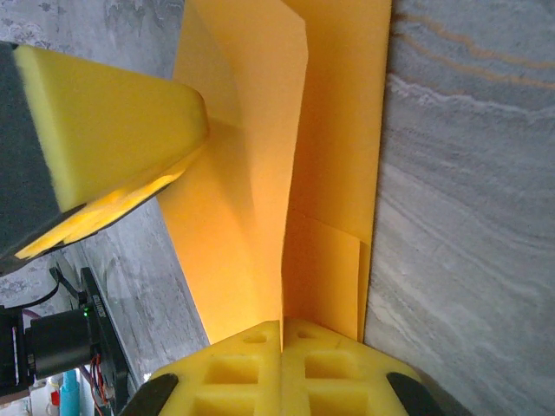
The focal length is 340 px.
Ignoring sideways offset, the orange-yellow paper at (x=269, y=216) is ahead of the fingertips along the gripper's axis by 0.022m.
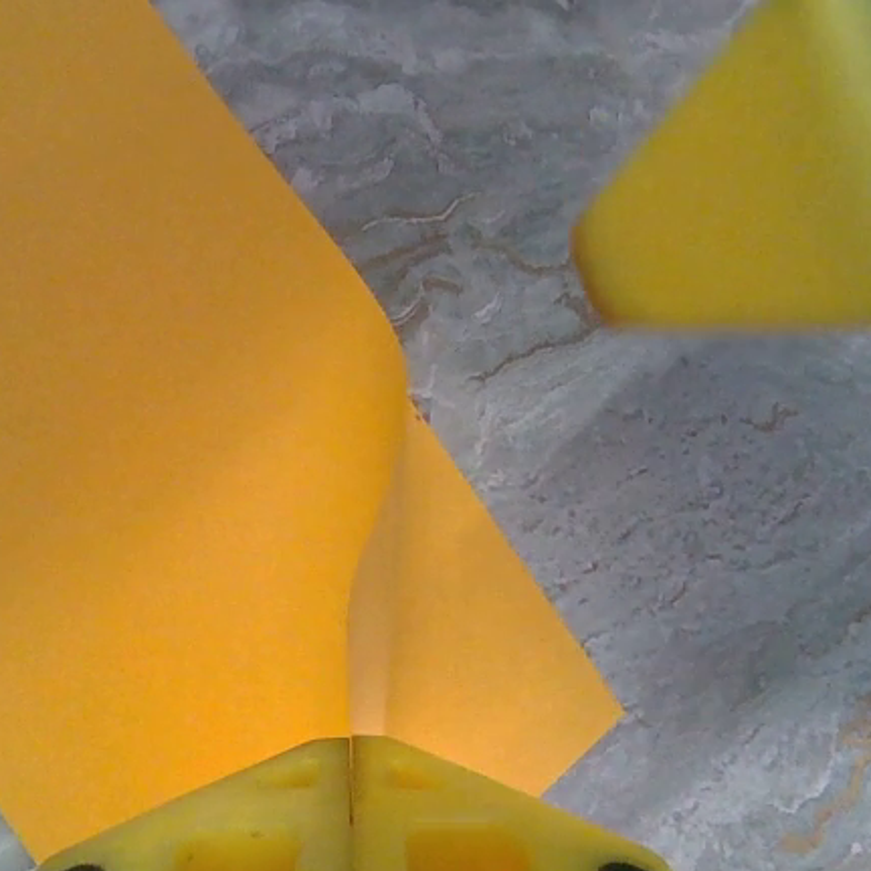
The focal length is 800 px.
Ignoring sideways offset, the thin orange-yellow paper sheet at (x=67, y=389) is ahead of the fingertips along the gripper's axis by 0.061m.
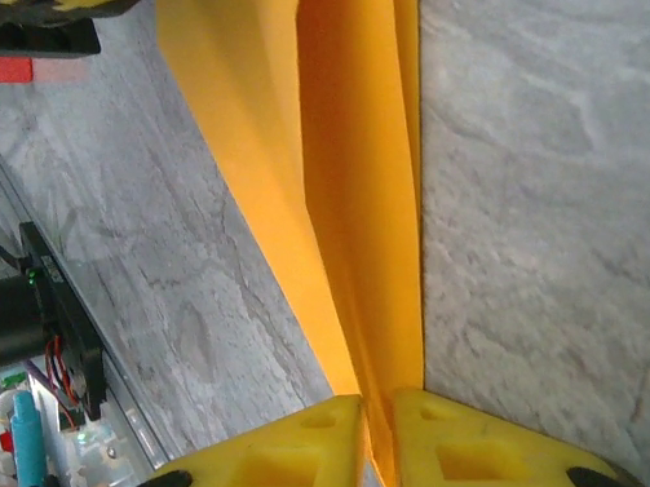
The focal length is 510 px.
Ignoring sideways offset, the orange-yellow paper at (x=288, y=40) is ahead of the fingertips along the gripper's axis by 0.035m.
